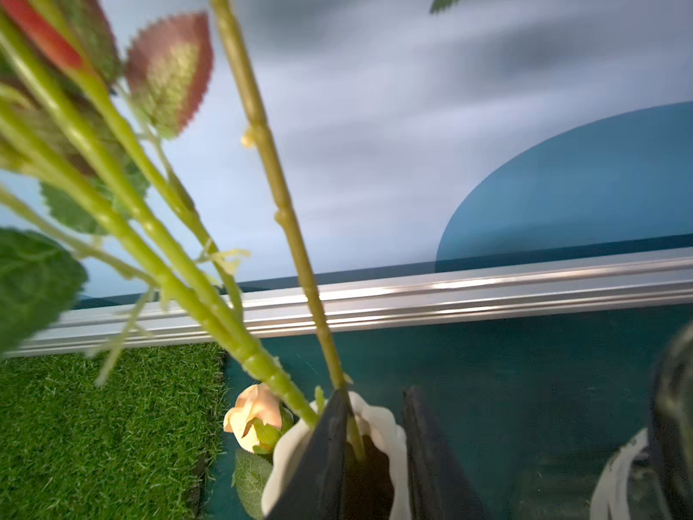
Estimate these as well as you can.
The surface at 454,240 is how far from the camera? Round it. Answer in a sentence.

In this image, the depth of the surface at 454,240 is roughly 26 cm.

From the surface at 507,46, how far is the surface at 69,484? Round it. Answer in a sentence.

Going straight from the surface at 507,46 to the surface at 69,484 covers 48 cm.

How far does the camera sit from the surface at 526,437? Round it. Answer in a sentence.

The distance between the lens and the surface at 526,437 is 23 cm.

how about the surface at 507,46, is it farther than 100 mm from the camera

yes

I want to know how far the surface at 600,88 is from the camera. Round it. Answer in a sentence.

In camera coordinates, the surface at 600,88 has a depth of 16 cm.

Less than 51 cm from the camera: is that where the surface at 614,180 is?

yes

